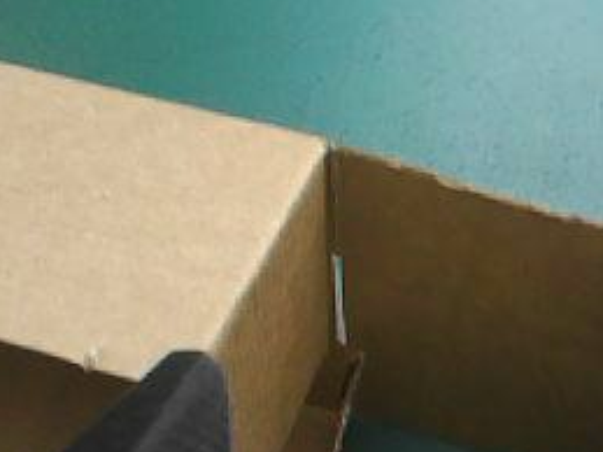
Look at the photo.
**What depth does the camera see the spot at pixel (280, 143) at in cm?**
35.4 cm

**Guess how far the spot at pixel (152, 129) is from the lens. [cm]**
35.6 cm

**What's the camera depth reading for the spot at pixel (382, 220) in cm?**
38.9 cm

